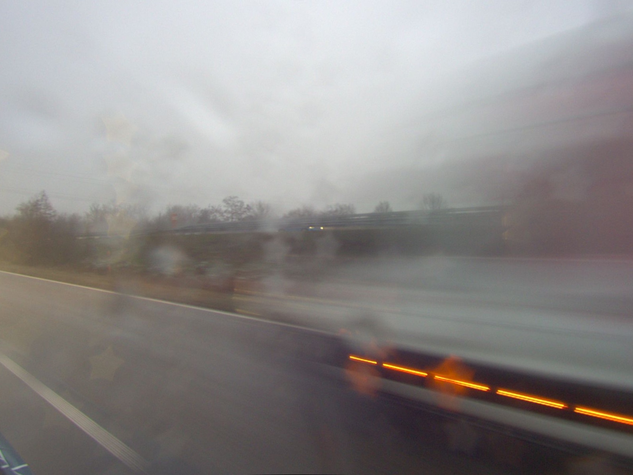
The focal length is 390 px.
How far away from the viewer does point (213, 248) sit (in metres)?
27.8

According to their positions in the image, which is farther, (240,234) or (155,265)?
(155,265)

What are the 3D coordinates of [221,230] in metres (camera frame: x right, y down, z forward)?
(-7.44, -0.51, 30.41)

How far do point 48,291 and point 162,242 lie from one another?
21.7 metres

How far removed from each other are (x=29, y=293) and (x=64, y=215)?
33.8 meters

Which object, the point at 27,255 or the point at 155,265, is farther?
the point at 27,255

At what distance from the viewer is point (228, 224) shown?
29.4 meters

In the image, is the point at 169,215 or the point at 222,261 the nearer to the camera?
the point at 222,261

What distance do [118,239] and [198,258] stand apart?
20.2 metres

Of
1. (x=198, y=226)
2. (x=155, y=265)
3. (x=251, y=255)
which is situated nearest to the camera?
(x=251, y=255)

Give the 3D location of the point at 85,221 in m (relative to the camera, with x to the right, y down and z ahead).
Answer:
(-25.08, -1.75, 41.71)

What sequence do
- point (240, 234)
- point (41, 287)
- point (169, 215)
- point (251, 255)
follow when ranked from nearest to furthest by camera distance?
point (41, 287), point (251, 255), point (240, 234), point (169, 215)

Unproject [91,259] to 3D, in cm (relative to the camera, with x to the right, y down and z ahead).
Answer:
(-2333, 222, 3983)

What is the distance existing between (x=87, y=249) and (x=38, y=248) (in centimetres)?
467

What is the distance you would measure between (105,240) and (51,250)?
1044 centimetres

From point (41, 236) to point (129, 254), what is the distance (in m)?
11.0

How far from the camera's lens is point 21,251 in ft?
120

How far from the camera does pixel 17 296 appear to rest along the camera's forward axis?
37.1ft

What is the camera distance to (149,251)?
32913 mm

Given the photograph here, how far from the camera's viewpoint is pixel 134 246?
36298mm

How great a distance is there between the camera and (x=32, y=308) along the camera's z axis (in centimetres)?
915

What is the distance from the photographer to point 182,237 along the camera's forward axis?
32603mm

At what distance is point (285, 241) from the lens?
2374 cm
